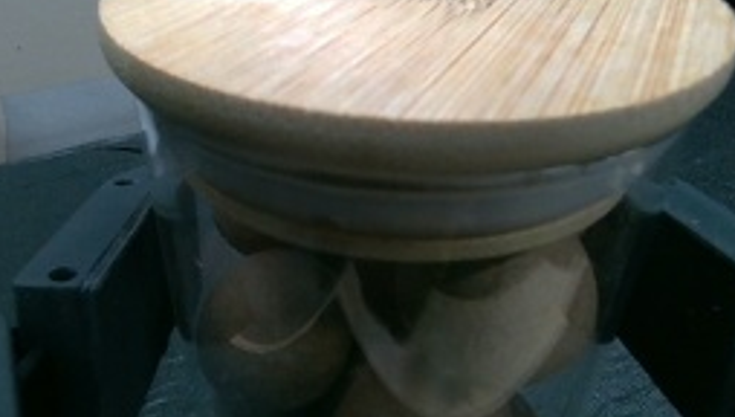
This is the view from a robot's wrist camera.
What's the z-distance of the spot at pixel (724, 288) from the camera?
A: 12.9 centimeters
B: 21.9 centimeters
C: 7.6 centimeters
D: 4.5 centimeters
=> C: 7.6 centimeters
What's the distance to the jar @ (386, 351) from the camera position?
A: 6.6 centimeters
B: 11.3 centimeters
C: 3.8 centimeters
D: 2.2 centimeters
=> A: 6.6 centimeters
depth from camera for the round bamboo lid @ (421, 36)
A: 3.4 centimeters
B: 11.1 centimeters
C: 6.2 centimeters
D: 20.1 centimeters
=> C: 6.2 centimeters
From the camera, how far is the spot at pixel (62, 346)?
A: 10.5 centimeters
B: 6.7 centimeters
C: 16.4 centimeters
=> B: 6.7 centimeters
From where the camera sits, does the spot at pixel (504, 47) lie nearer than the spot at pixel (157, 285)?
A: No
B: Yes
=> B: Yes
